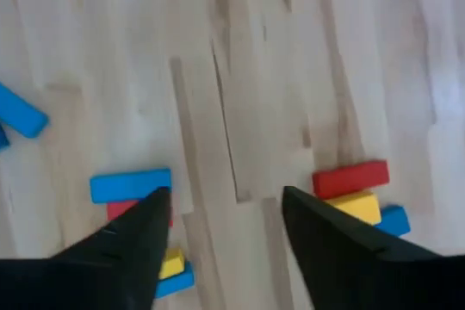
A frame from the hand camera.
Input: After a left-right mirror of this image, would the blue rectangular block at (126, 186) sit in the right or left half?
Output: Right.
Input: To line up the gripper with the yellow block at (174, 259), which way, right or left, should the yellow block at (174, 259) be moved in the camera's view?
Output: Right.
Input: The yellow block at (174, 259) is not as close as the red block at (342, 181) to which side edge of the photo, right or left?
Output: Right.
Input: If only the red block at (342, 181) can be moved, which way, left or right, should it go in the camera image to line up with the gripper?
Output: Left.
